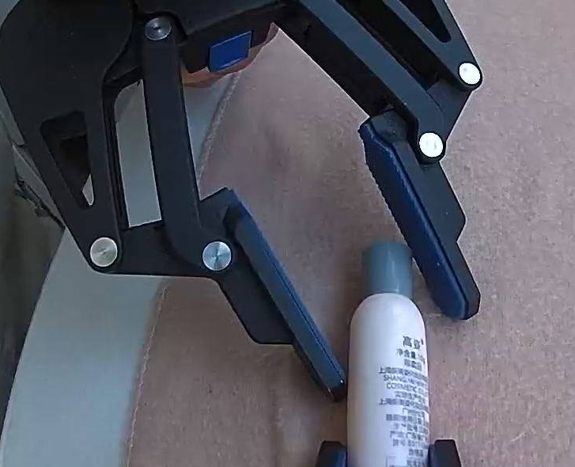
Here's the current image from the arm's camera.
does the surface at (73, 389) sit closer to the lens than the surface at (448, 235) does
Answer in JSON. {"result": false}
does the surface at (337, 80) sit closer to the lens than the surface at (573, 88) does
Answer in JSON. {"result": true}
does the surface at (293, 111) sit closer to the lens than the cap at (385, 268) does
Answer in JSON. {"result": false}
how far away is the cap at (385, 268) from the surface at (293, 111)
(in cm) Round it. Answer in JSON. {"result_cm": 10}
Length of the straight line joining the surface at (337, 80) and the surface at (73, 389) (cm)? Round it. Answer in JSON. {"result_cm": 13}
